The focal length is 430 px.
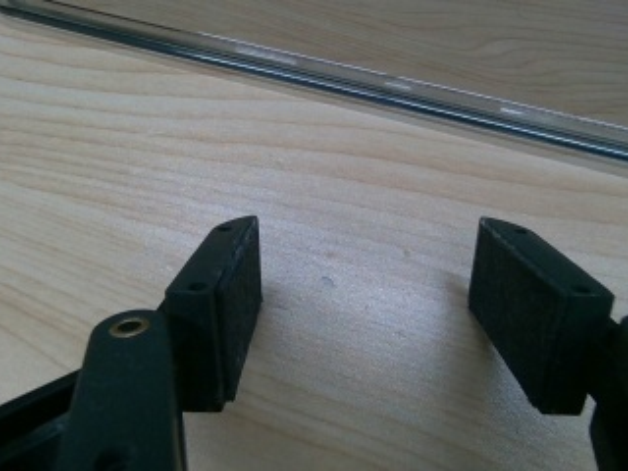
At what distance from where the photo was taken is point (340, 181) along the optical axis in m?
0.124

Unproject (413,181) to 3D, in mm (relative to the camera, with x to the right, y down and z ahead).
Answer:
(29, -16, 123)

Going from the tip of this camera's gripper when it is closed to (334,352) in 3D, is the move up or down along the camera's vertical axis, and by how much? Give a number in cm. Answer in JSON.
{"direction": "down", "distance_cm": 1.9}

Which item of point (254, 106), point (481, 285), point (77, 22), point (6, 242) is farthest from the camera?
point (77, 22)

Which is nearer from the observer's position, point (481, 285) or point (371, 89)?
point (481, 285)

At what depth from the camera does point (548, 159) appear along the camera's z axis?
4.90 inches

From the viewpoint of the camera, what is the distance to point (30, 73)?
0.499 ft

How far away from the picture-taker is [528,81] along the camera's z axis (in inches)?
5.50

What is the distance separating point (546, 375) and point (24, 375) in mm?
110

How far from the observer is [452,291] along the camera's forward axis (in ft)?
0.349

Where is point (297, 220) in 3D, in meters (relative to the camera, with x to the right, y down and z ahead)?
(-0.004, -0.004, 0.118)

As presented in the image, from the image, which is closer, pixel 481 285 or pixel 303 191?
pixel 481 285

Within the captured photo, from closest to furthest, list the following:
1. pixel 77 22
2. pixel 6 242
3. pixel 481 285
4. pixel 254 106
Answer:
pixel 481 285 → pixel 6 242 → pixel 254 106 → pixel 77 22

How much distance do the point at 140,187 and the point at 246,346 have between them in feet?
0.224

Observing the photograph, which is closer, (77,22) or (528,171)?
(528,171)

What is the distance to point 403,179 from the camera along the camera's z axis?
124mm

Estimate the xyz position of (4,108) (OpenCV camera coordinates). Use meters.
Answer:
(-0.102, -0.042, 0.144)

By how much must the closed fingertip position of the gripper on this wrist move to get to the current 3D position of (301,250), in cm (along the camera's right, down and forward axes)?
(-1.7, -0.5, 0.2)

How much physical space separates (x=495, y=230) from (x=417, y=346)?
34 mm

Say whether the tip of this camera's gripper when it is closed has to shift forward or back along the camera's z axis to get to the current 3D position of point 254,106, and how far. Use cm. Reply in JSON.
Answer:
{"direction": "forward", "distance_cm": 2.8}

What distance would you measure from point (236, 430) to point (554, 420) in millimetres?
70

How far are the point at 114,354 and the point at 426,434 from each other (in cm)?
6.6

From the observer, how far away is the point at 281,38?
15.5 centimetres

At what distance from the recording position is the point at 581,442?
0.290 feet

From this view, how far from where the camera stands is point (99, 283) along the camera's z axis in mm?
111

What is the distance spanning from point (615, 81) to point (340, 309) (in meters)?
0.122

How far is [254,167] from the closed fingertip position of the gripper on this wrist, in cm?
4.5
